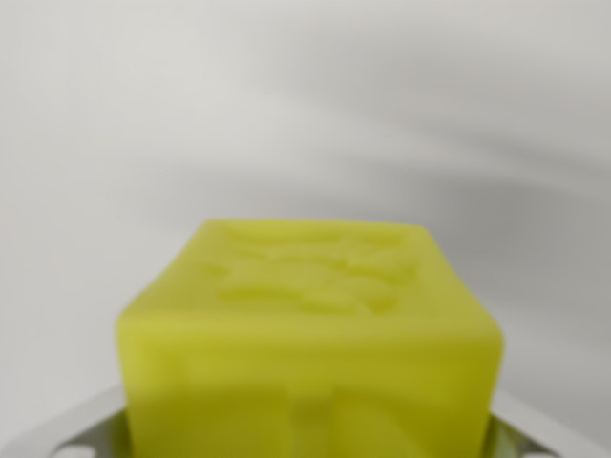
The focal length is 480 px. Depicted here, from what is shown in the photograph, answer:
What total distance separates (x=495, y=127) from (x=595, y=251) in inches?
3.81

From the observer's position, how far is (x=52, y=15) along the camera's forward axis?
0.247 m

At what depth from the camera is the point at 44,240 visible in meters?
0.280

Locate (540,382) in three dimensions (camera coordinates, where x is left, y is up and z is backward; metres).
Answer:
(-0.144, -0.096, -0.309)

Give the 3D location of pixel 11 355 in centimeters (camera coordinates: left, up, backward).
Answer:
(18.6, -7.7, -30.1)

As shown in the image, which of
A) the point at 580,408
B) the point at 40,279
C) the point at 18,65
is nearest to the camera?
the point at 18,65

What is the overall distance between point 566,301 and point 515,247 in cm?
4.9

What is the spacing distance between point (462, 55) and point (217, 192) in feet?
0.493

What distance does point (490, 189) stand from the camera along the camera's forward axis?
0.273 meters

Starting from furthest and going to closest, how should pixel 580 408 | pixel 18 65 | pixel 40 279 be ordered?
pixel 580 408 → pixel 40 279 → pixel 18 65

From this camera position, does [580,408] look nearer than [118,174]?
No

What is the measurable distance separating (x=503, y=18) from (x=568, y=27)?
0.112 ft

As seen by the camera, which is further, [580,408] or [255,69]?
[580,408]

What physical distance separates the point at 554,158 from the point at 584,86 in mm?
40

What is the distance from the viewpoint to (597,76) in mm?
256

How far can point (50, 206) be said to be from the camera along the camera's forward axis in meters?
0.274

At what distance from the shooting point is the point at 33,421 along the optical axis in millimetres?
314

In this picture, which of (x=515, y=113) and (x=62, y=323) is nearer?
(x=515, y=113)

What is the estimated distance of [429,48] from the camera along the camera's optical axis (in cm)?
25.2

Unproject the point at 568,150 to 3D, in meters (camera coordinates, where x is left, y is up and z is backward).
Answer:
(-0.140, 0.044, -0.267)

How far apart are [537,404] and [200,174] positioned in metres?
0.255

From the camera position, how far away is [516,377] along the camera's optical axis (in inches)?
12.11

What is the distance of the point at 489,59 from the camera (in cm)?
25.3
